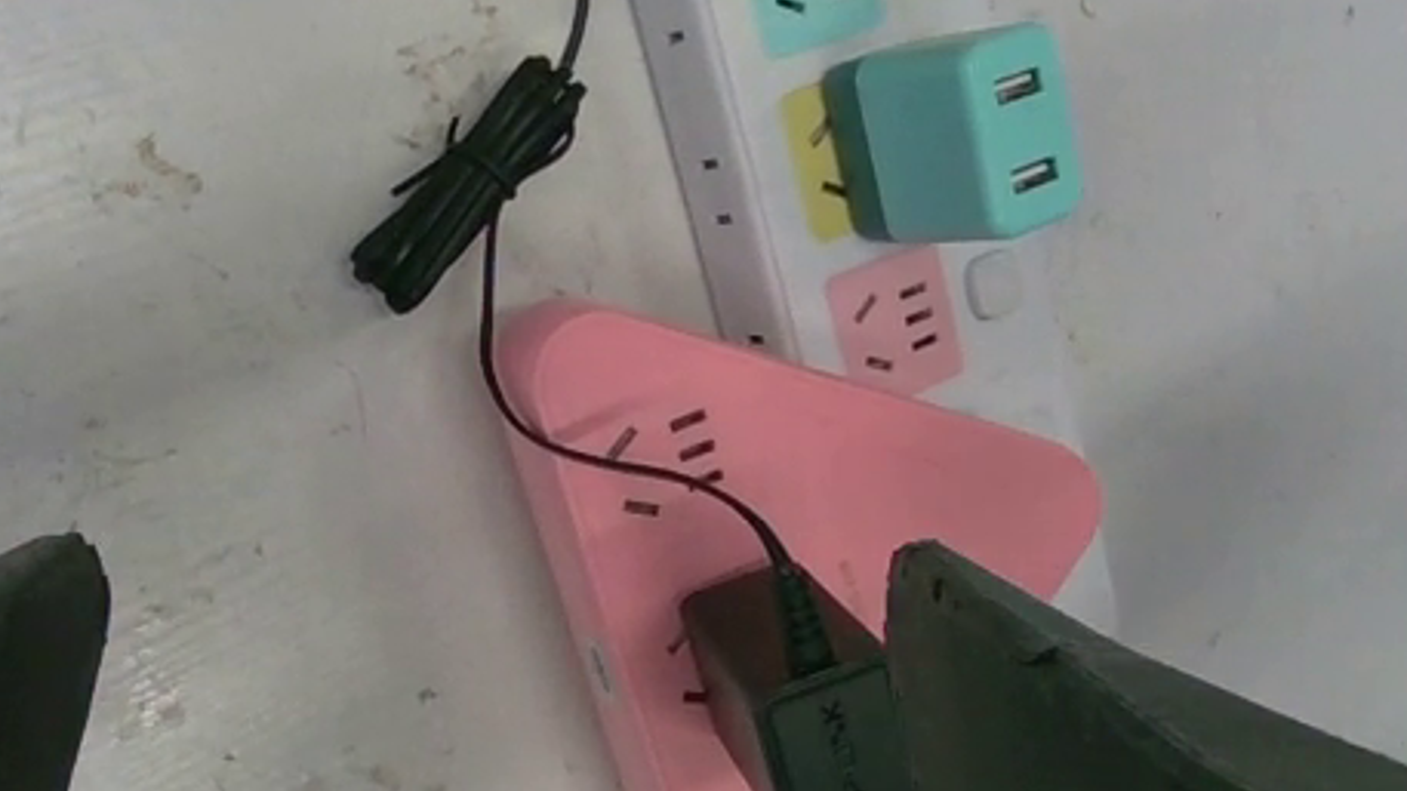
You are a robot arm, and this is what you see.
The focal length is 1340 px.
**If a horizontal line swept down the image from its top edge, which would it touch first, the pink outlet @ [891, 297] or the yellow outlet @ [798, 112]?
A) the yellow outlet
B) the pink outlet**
A)

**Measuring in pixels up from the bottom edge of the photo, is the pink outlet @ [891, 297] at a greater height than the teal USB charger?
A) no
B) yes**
A)

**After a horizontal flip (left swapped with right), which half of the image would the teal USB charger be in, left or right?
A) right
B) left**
B)

